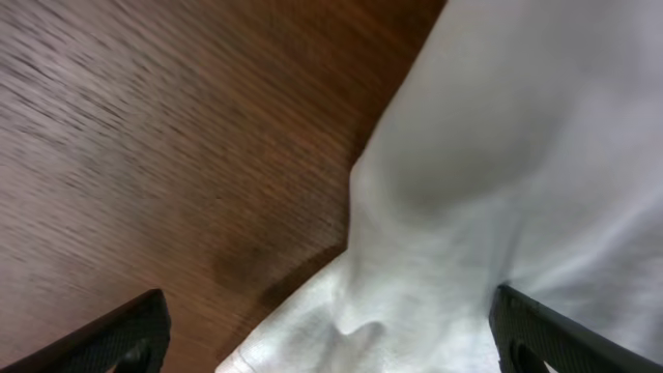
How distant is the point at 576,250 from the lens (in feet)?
0.29

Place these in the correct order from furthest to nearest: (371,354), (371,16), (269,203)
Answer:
(371,354) → (269,203) → (371,16)

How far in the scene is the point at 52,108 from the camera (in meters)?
0.09

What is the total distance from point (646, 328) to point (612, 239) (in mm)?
37

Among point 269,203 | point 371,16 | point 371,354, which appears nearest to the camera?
point 371,16

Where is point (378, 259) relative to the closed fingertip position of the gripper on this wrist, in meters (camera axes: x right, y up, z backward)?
(0.014, 0.013, -0.001)

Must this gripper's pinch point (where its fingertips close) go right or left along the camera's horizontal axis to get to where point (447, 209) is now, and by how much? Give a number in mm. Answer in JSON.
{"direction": "right", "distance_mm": 31}

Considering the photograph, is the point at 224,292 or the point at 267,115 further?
the point at 224,292

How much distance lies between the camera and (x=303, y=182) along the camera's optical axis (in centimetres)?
8.8

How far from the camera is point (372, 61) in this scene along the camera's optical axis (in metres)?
0.07

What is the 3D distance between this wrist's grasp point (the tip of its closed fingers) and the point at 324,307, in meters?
0.01

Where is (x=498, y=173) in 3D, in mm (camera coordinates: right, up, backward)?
(41, 3, -82)

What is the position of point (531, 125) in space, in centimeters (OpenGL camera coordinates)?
(4.5, 1.4, -7.6)

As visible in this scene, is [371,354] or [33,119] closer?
[33,119]

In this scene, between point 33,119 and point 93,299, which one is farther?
point 93,299

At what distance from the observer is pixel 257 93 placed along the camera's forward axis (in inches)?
3.08

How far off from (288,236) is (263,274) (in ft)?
0.06

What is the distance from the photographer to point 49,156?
9.1cm

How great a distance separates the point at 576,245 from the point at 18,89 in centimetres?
14.8

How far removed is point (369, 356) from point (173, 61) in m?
0.11

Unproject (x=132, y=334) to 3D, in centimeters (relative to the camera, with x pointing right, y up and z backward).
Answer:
(-4.7, -3.5, -7.8)

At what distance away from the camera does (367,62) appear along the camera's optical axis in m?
0.07

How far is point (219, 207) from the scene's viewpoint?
9.4 cm

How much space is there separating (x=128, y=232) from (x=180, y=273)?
2.0cm

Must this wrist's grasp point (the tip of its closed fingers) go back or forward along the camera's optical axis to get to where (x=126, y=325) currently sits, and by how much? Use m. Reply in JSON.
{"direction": "back", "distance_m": 0.019}

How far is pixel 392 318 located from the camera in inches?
4.14

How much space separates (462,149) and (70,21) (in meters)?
0.09
